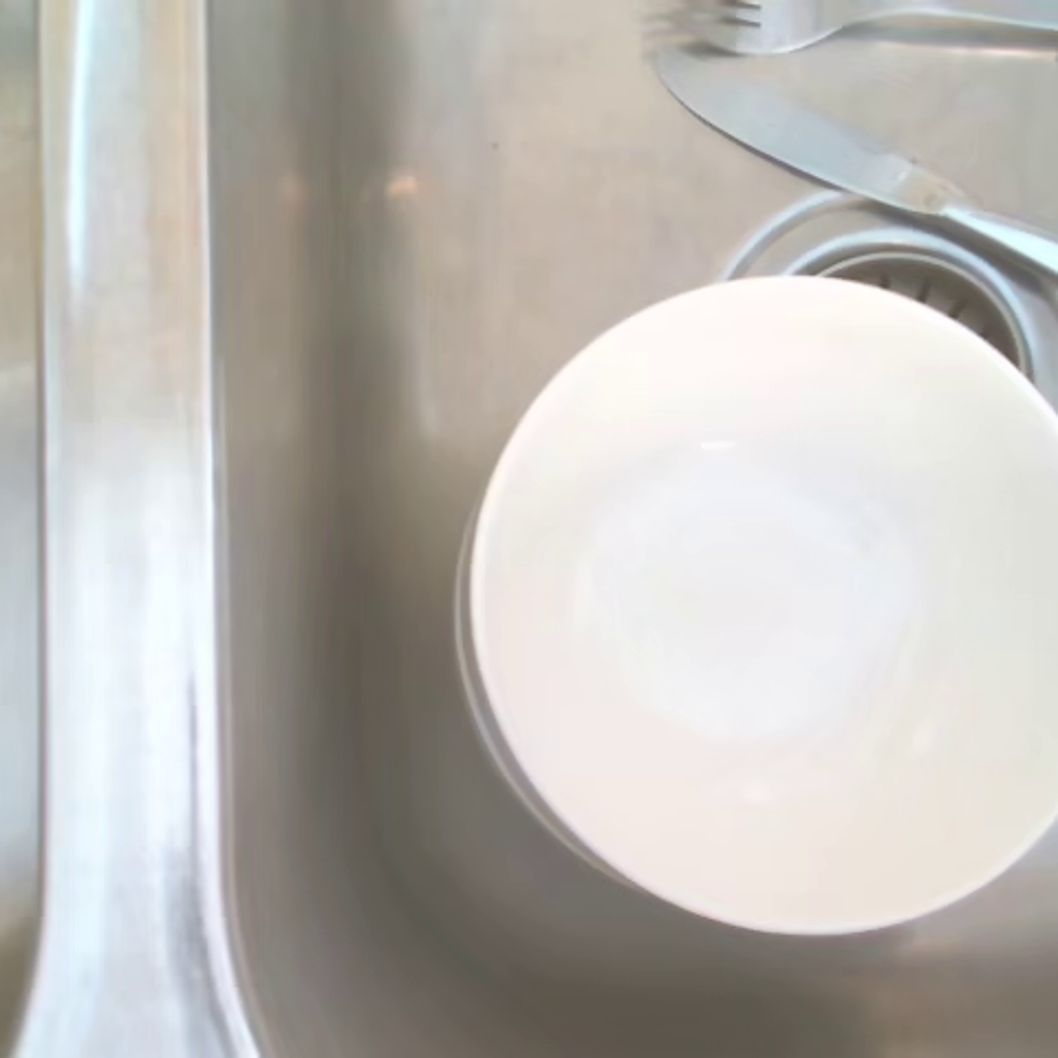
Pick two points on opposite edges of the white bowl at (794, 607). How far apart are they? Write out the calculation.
True size ≈ 16.1 cm
Opposite edges: (653, 894), (943, 315)
Size in the image = √((943 − 653)² + (894 − 315)²) = 648 px
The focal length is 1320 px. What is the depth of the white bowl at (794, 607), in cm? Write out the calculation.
Depth = focal length × true size / size in the image = 1320 × 16.1 / 648 = 32.8 cm
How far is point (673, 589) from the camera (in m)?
0.351
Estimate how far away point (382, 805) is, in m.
0.436
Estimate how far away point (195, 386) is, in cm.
23.1
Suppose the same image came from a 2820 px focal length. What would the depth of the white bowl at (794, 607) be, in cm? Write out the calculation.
Depth = focal length × true size / size in the image = 2820 × 16.1 / 648 = 70.1 cm
